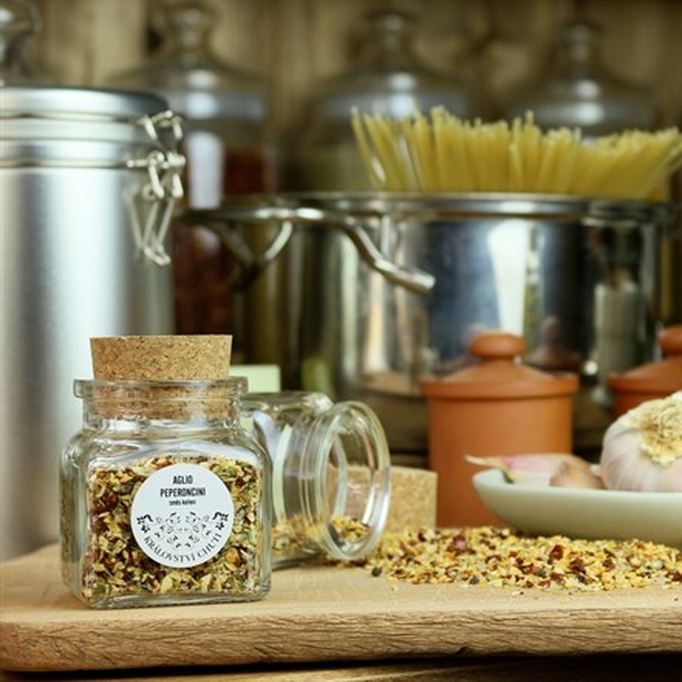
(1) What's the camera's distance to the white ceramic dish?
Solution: 96.7 centimetres
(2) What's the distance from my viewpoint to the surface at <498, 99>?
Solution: 144.9 centimetres
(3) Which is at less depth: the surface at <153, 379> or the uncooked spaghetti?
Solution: the surface at <153, 379>
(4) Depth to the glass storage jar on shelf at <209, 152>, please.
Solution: 131.2 centimetres
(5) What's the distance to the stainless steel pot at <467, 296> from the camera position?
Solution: 114.5 centimetres
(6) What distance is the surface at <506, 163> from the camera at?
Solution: 115.8 centimetres
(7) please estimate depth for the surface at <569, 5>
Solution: 146.5 centimetres
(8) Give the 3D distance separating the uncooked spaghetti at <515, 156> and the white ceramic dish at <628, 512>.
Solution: 23.3 centimetres
